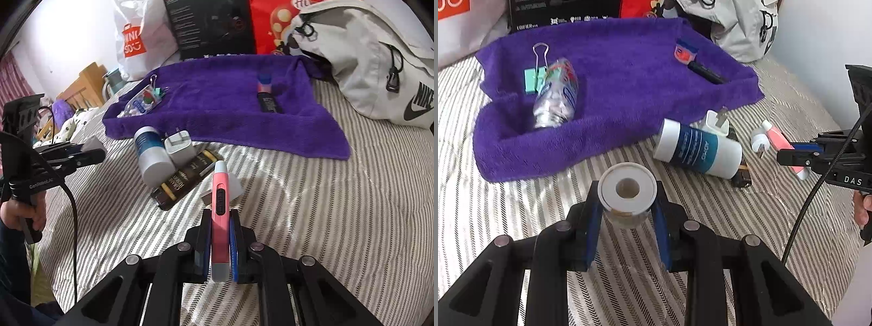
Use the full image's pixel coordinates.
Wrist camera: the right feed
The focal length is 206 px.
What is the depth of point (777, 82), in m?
0.349
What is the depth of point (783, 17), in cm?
48.1
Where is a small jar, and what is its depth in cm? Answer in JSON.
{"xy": [685, 53], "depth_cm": 28.4}
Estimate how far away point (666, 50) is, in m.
0.317
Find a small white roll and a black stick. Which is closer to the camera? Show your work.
Small white roll: pixel (628, 188), depth ≈ 10.6 cm
Black stick: pixel (707, 73), depth ≈ 27.2 cm
Compare the depths: 10.6 < 27.2
Answer: small white roll
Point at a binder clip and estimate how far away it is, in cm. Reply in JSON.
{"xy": [536, 73], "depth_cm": 20.4}
